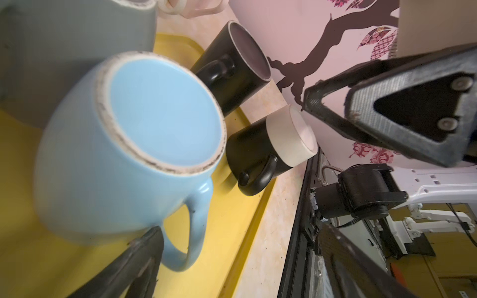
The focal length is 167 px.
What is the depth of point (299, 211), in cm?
33.8
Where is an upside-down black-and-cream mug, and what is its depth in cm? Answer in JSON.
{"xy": [271, 149], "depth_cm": 20.1}
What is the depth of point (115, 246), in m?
0.12
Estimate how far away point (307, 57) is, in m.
0.57
